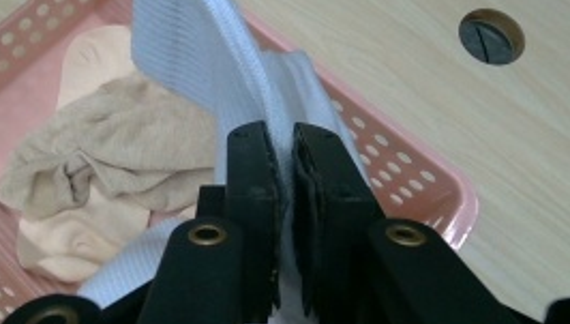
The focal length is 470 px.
Who is nearer to the camera, pixel x=352, y=222 or pixel x=168, y=106?
A: pixel x=352, y=222 B: pixel x=168, y=106
Answer: A
camera to pixel x=11, y=9 longer than camera to pixel x=170, y=181?
A: Yes B: No
Answer: A
What's the depth of pixel x=93, y=166 in this frame?
A: 18.1 cm B: 28.0 cm
Answer: B
